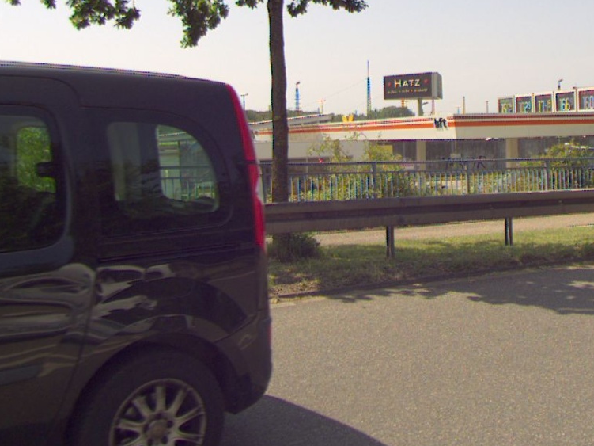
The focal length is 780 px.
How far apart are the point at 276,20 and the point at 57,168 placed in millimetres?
5529

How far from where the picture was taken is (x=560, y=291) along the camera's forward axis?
754 cm

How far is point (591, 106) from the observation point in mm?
27003

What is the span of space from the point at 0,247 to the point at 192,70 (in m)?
1.19

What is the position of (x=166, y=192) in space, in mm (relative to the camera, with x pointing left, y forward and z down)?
(532, 3254, -127)

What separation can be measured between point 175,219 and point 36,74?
3.21ft

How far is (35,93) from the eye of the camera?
3144 mm

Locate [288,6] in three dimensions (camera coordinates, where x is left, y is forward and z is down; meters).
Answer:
(0.12, 9.77, -2.65)

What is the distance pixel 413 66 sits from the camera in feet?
124

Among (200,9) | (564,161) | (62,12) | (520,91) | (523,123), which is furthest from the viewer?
(520,91)

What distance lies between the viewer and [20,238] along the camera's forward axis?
3.41 meters

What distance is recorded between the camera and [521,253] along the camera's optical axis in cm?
927

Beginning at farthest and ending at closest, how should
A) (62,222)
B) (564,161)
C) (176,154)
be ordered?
(564,161)
(62,222)
(176,154)

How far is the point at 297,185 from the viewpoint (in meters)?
3.96

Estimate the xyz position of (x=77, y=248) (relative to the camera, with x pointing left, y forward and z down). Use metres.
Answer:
(0.85, 3.16, 0.09)

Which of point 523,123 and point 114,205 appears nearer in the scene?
point 114,205

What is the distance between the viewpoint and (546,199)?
10161 millimetres

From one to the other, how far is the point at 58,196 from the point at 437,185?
6.61 feet

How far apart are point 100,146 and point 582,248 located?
7733mm

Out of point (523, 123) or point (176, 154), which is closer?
point (176, 154)

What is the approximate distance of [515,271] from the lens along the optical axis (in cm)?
858

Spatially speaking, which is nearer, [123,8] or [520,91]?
[123,8]

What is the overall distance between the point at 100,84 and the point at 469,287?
5238mm
